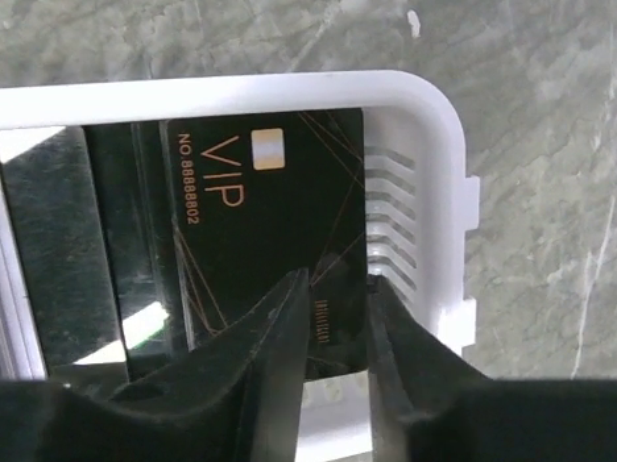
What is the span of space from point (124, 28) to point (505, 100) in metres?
0.119

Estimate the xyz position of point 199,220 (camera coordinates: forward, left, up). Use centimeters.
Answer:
(16.6, 3.1, 0.3)

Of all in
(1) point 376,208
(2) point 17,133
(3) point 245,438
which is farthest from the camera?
(1) point 376,208

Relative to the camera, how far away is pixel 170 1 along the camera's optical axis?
0.159 meters

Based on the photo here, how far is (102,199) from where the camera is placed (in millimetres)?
161

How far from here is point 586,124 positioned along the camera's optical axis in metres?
0.191

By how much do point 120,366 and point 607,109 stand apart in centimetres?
18.1

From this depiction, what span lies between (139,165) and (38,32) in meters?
0.044

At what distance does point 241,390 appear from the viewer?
0.076 meters

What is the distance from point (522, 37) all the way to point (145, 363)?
0.156 m

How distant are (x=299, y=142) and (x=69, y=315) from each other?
0.271 feet

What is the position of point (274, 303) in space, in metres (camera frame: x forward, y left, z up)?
(0.120, 0.007, -0.015)

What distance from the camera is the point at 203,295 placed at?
6.84 inches

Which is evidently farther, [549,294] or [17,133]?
[549,294]

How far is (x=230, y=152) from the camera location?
161 millimetres

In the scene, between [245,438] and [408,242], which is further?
[408,242]

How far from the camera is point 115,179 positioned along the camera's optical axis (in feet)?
0.525

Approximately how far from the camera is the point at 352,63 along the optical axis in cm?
17.2

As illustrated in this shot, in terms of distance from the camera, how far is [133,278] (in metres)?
0.169

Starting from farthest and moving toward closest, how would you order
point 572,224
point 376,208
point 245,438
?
point 572,224, point 376,208, point 245,438

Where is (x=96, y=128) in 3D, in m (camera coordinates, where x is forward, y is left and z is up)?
(0.156, 0.056, 0.027)

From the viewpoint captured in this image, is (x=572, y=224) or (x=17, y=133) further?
(x=572, y=224)

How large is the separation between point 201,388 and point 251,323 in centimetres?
3.1
